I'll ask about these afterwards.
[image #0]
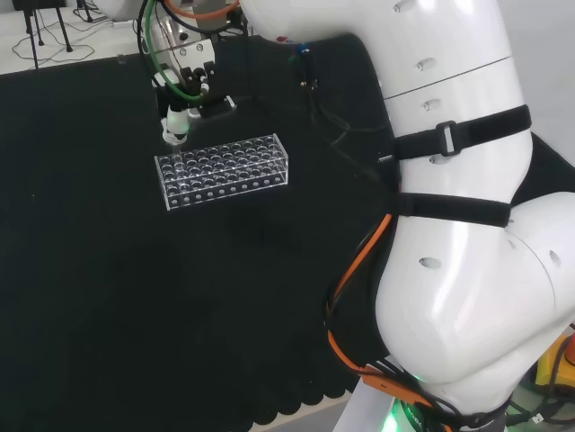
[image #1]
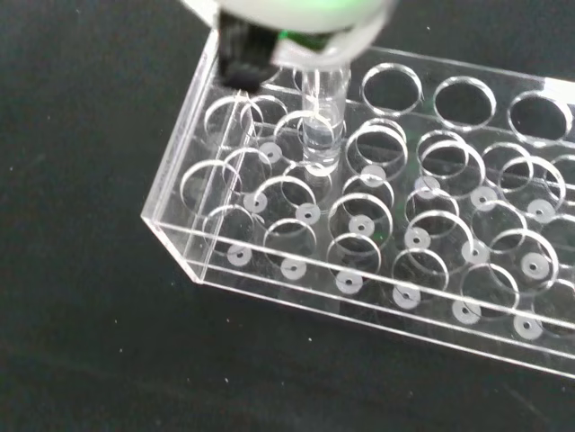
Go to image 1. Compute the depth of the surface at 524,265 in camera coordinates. 22.4 cm.
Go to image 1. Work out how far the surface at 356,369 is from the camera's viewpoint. 21.8 cm.
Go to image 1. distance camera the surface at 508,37 27.5 cm.
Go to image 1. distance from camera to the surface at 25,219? 24.9 cm.
